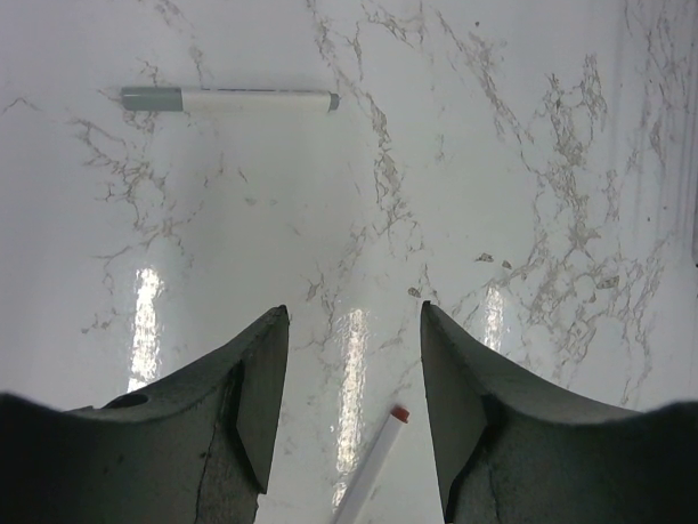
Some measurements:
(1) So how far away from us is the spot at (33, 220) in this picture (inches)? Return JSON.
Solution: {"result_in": 9}
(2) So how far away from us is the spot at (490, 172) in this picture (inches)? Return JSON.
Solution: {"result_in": 13}
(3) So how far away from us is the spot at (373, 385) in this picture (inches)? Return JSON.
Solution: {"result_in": 12}
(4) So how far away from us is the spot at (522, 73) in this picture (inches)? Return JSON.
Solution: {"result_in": 13}
